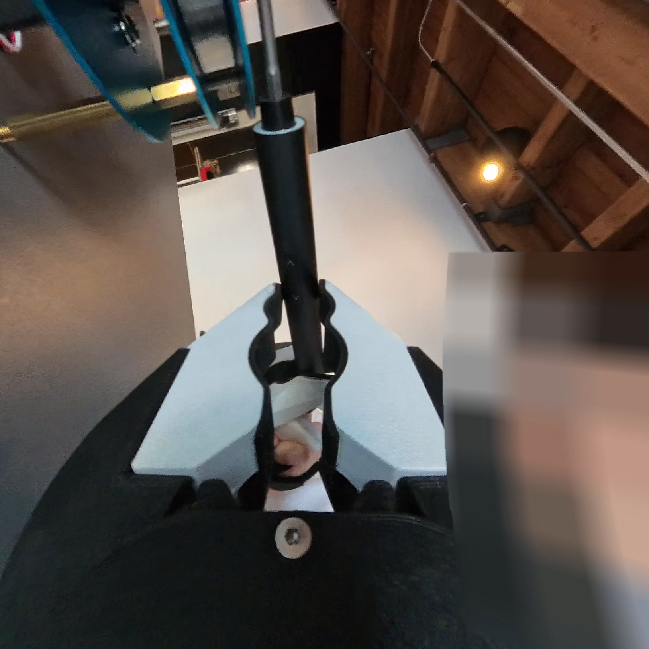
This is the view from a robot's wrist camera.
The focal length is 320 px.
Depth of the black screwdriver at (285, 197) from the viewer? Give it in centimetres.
10.2

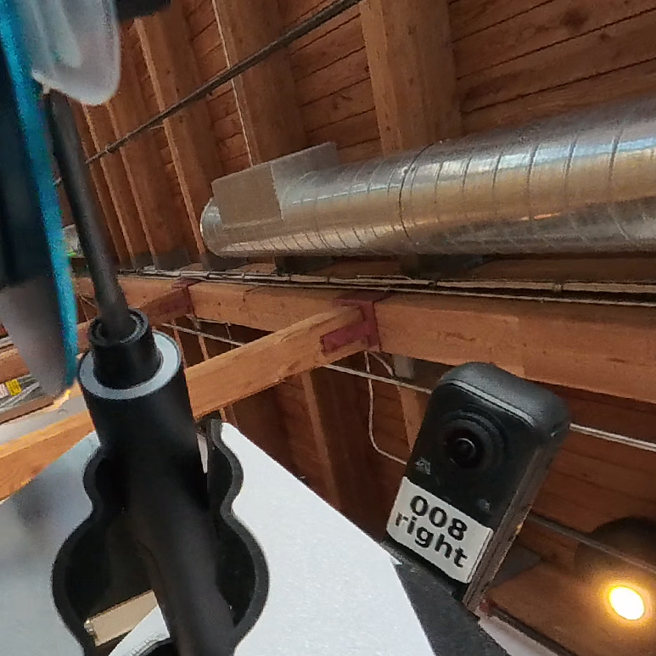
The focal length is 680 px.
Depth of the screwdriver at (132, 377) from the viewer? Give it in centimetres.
10.0

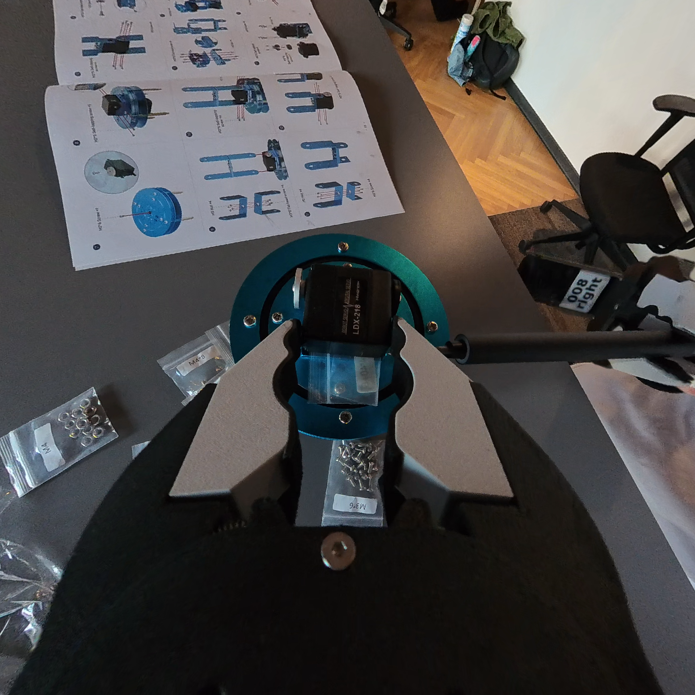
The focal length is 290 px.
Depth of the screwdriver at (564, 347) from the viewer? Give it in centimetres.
15.8

